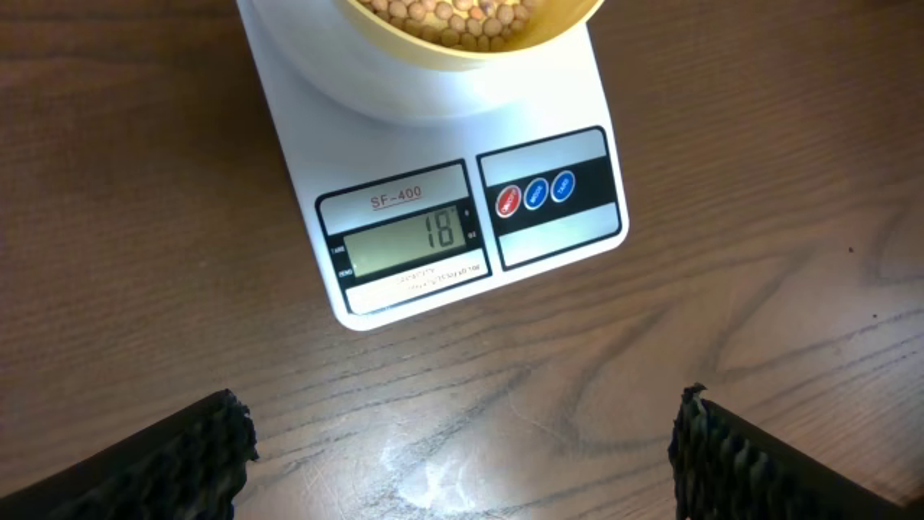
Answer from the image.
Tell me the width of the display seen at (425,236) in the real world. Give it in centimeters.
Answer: 1.8cm
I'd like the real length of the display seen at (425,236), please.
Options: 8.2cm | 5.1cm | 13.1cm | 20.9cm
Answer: 5.1cm
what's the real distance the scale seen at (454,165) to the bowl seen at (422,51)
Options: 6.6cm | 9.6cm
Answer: 6.6cm
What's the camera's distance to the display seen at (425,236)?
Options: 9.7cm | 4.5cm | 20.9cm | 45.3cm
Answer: 20.9cm
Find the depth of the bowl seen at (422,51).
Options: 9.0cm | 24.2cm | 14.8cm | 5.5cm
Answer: 14.8cm
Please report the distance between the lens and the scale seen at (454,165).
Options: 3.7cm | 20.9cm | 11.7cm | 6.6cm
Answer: 20.9cm
